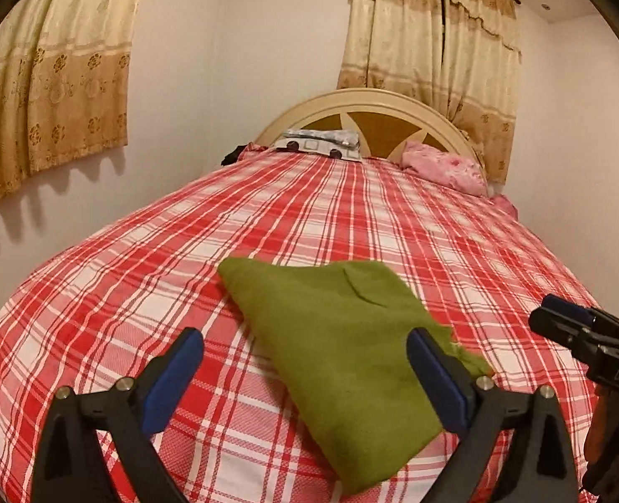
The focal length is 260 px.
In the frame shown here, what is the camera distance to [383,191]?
0.919m

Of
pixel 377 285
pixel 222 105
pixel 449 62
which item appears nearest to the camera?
pixel 377 285

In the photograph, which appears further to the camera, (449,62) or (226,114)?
(226,114)

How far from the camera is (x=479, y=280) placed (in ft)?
1.429

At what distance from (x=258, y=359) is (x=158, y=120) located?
5.746 ft

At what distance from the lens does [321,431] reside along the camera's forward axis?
0.154 metres

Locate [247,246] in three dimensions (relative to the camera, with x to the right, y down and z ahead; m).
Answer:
(-0.108, -0.009, 0.438)

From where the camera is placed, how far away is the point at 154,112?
1261 mm

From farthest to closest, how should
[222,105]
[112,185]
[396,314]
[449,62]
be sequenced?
[222,105]
[449,62]
[112,185]
[396,314]

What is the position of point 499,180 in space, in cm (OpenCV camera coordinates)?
(156.3, -59.3, 162.7)

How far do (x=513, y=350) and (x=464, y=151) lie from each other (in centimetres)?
184.5

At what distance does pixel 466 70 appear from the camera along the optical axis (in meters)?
1.323

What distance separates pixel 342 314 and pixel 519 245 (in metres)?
0.850

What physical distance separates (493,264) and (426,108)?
1.557m

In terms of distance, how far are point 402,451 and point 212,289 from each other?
292 mm

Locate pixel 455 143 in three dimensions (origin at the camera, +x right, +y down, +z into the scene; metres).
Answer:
(1.108, -0.822, 1.586)

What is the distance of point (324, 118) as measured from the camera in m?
1.722

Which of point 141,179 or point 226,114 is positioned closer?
point 141,179

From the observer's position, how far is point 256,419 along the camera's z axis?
184 mm

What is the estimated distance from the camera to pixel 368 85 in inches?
61.72

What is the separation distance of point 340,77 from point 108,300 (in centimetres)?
195.5

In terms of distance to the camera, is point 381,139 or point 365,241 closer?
point 365,241

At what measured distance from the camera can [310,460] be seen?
15.6 cm
